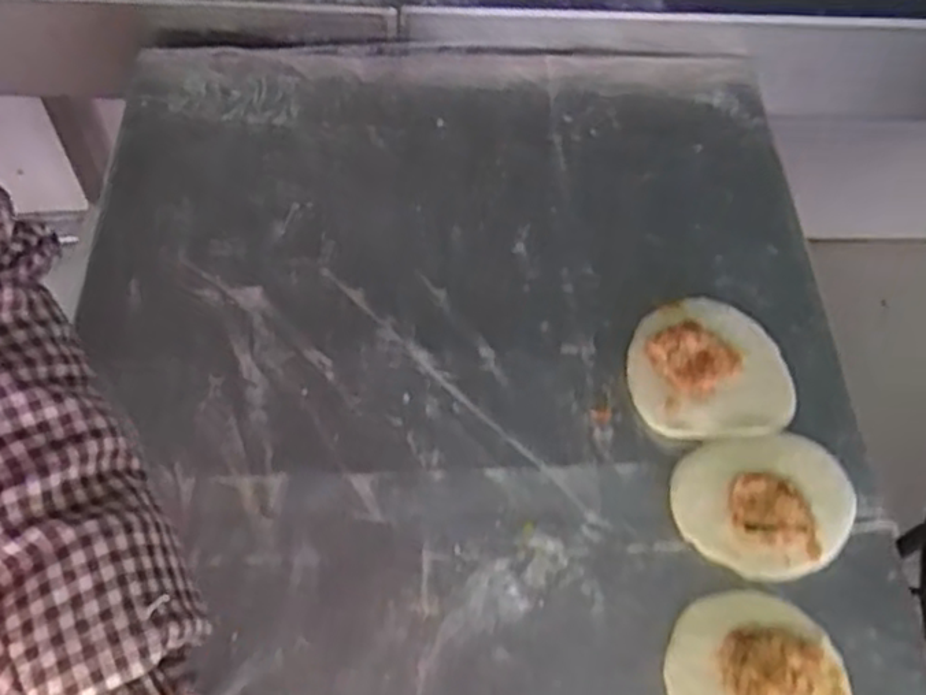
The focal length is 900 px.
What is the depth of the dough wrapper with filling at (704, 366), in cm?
55.9
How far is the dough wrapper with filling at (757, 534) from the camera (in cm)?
50.6
